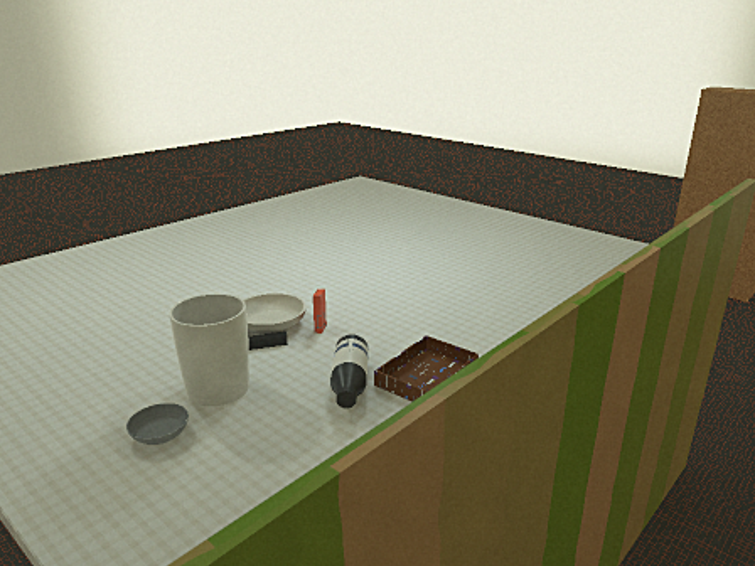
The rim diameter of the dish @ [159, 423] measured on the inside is 78 mm.
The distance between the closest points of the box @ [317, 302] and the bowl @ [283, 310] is 23 mm.
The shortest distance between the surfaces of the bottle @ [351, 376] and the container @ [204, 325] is 127 mm.
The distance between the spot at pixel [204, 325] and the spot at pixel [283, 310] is 340 mm.
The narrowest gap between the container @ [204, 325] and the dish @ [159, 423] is 34 mm.
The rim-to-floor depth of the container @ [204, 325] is 136 mm.
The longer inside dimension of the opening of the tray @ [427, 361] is 139 mm.
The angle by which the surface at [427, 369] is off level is 0 degrees.
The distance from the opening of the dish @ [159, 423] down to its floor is 17 mm.
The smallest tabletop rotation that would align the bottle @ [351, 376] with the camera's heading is 1 degree.
